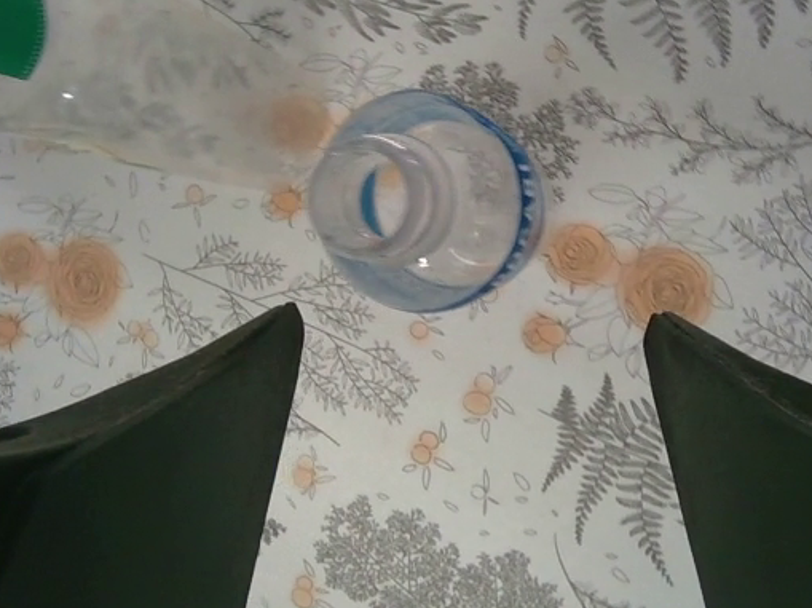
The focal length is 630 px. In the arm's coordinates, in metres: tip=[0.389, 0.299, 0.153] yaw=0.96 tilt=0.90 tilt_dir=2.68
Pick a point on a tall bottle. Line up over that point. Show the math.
Tall bottle: pixel (126, 88)
Spot straight below the gripper: (532, 292)
Gap right in the picture: about -0.104 m
Gap up in the picture: about 0.064 m
Picture right, in the arm's axes = (cos(yaw), sin(yaw)) = (cos(0.96), sin(0.96)) = (0.574, 0.819)
Picture up, in the arm's axes = (-sin(yaw), cos(yaw)) = (-0.819, 0.574)
Move = gap right * picture right + gap up * picture up = -0.104 * (0.574, 0.819) + 0.064 * (-0.819, 0.574) = (-0.112, -0.048) m
Goal = tip + move = (0.389, 0.299) + (-0.112, -0.048) = (0.277, 0.251) m
Distance to move = sqrt((-0.112)^2 + (-0.048)^2) = 0.122 m
Lined up before moving (within 0.02 m)? 0.122 >= 0.02, so no
